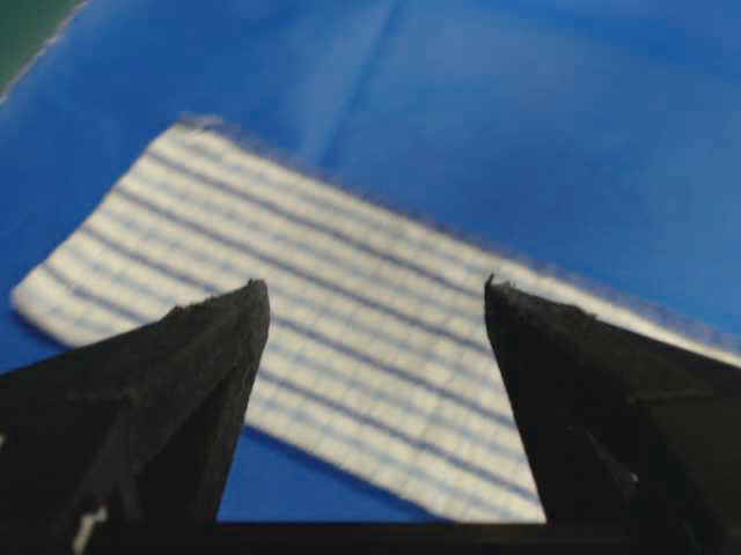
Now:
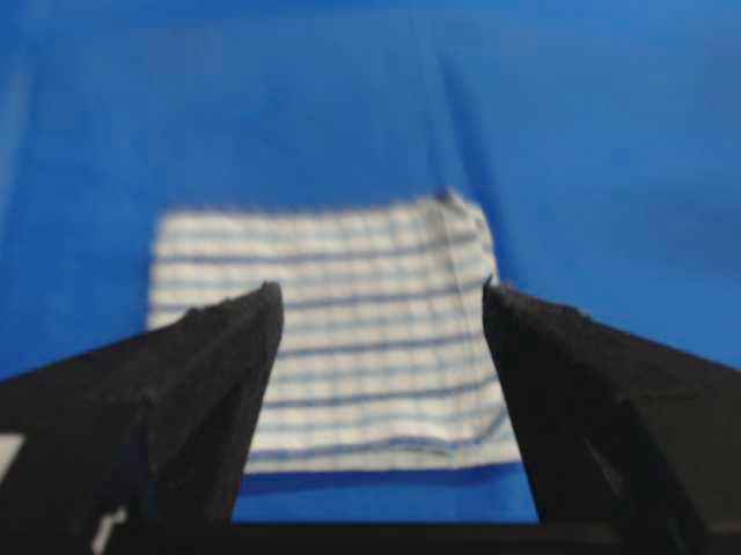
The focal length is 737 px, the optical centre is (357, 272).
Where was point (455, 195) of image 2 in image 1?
out of view
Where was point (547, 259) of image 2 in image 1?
out of view
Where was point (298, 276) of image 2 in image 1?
hidden
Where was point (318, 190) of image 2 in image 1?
[659, 278]
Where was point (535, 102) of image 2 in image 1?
out of view
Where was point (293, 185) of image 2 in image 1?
[632, 261]
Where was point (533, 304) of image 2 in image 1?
on the gripper
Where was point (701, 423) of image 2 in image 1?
on the gripper
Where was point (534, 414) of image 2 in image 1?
on the gripper
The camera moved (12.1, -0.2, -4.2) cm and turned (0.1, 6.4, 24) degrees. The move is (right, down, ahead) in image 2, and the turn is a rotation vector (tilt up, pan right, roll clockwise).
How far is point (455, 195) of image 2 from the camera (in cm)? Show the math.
Same point in image 1: out of view, so can't triangulate
Estimated depth ≈ 38.6 cm
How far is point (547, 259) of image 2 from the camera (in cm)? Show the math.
Same point in image 1: out of view, so can't triangulate
Estimated depth ≈ 39.5 cm
